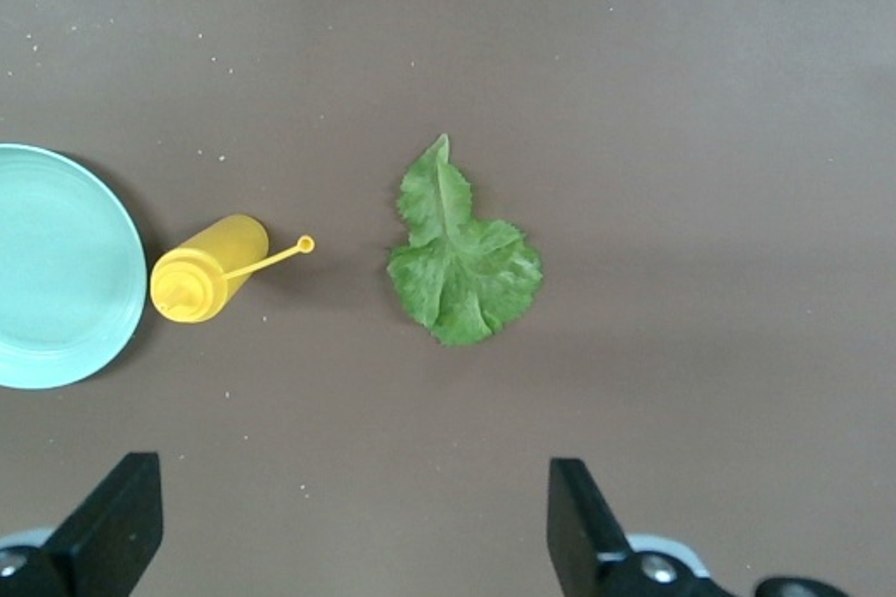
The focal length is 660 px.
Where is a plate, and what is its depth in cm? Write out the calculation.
Location: (17, 259)
Opposite edges: (18, 144), (18, 387)
Size in pixels = 387 − 144 = 243 px
Real size ≈ 19.7 cm
Distance = focal length × real size ÷ size in pixels = 660 × 19.7 ÷ 243 = 53.5 cm
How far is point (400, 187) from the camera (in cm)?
53.3
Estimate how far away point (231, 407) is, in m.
0.567
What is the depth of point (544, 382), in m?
0.567
